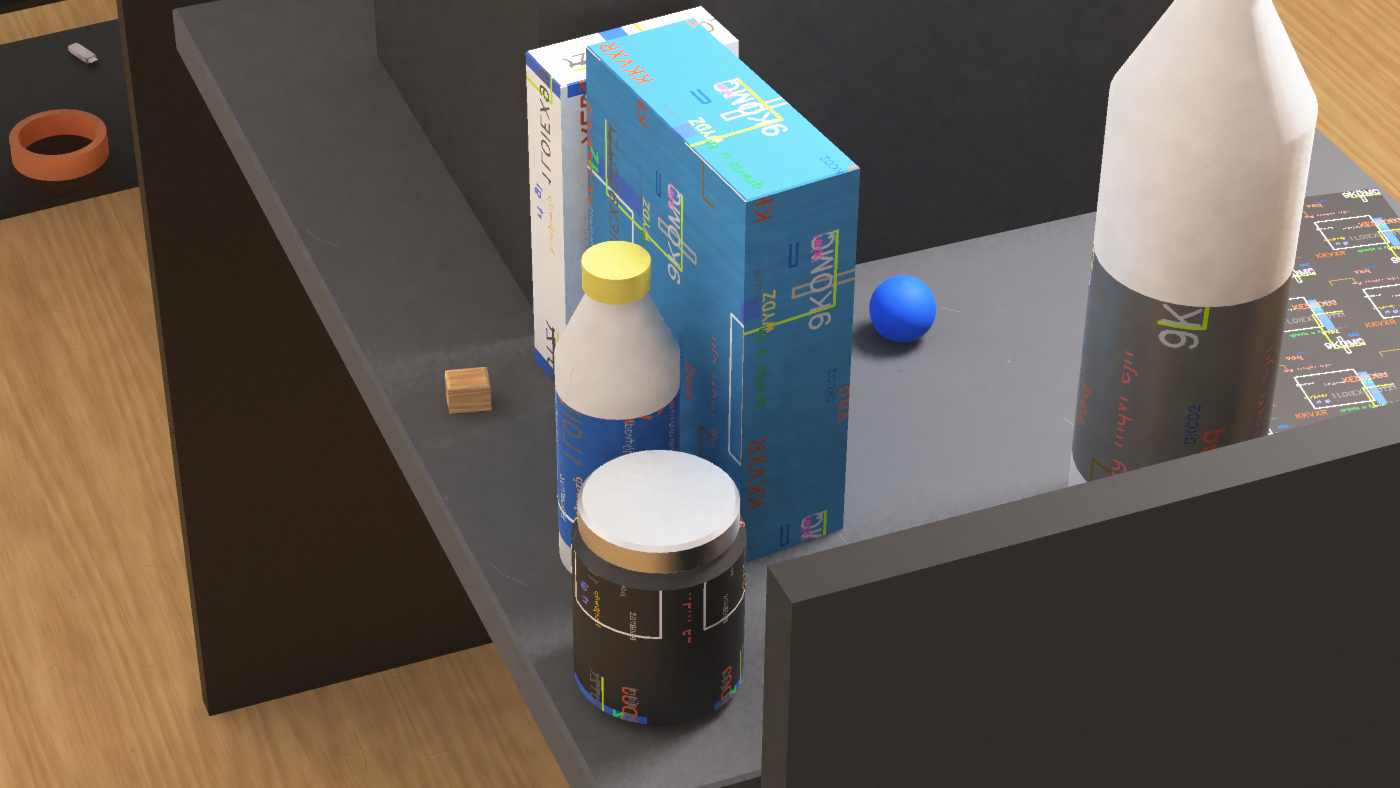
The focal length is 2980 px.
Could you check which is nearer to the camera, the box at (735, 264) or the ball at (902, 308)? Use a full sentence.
Checking the box at (735, 264) against the ball at (902, 308), the one with less depth is the box.
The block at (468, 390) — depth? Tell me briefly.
The scene depth at the block at (468, 390) is 4.8 ft.
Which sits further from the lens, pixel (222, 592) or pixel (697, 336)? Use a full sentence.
Ranking pixel (697, 336) and pixel (222, 592) by depth, the farther comes out as pixel (222, 592).
